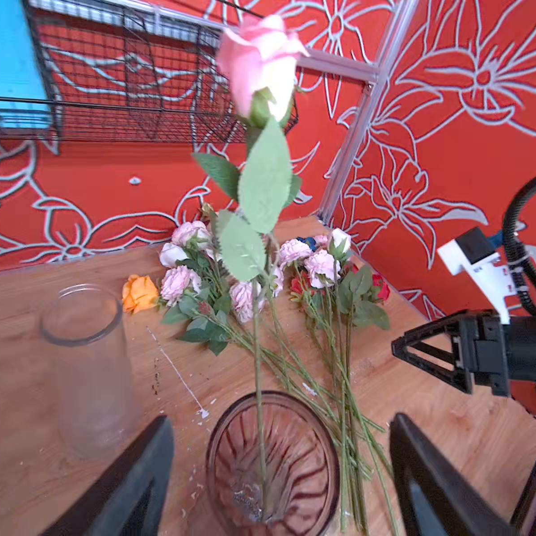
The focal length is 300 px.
> If a banner gradually covered the image from the top down, which of the vase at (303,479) or the broad serrated leaf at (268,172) would be hidden first?
The broad serrated leaf
> Sliding a ruler held flat across the picture from its bottom edge upward, which of the vase or the broad serrated leaf does the ruler reach first?
The vase
